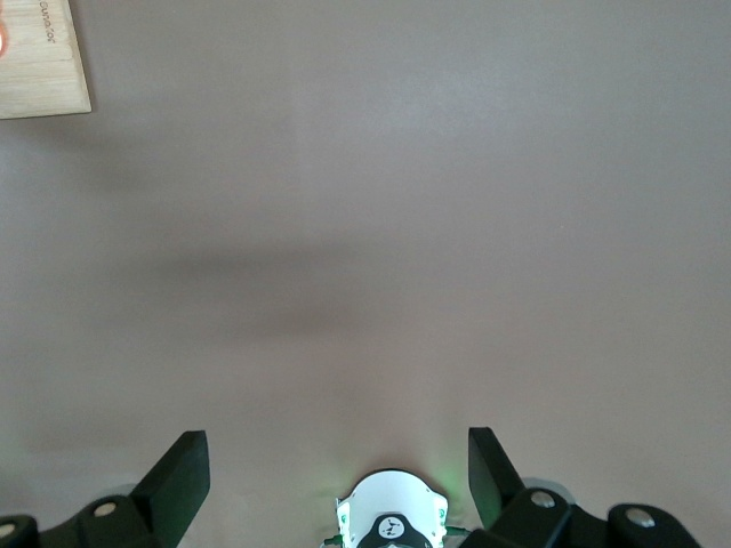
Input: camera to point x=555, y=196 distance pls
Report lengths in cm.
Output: Approx. 62.9 centimetres
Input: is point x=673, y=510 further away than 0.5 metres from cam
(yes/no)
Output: Yes
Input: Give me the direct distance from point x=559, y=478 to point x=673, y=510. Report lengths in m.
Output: Approx. 0.211 metres
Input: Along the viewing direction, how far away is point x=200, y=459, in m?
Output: Approx. 0.144 metres
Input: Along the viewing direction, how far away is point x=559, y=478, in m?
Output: Approx. 0.744 metres
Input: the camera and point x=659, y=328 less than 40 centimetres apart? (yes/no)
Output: No
